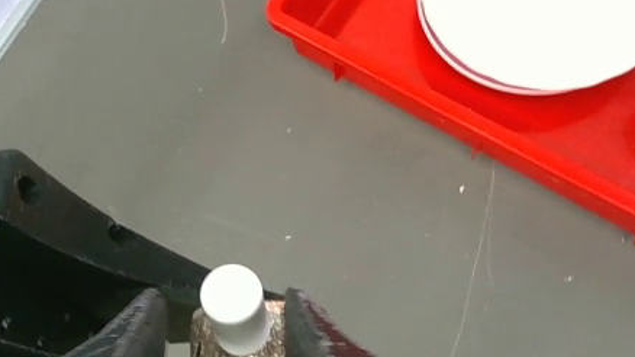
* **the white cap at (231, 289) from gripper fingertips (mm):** 9
